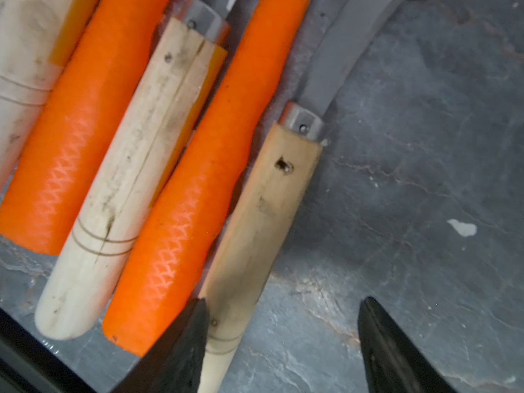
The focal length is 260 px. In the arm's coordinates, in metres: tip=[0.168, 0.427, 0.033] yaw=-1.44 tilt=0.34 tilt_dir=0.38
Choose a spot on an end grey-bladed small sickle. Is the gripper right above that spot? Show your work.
End grey-bladed small sickle: at (259, 210)
Where the gripper would land: (289, 278)
Offset right in the picture ≈ -0.008 m
Offset up in the picture ≈ 0.036 m
Picture right, in the arm's axes = (cos(yaw), sin(yaw)) = (cos(-1.44), sin(-1.44)) = (0.130, -0.991)
Picture up, in the arm's axes = (-sin(yaw), cos(yaw)) = (0.991, 0.130)
Move = offset right × picture right + offset up × picture up = -0.008 × (0.130, -0.991) + 0.036 × (0.991, 0.130) = (0.035, 0.013) m
Target = tip + move = (0.168, 0.427) + (0.035, 0.013) = (0.203, 0.440) m
Distance to move = √(0.035² + 0.013²) = 0.037 m
Lined up (within 0.02 m)? 0.037 ≥ 0.02, so no
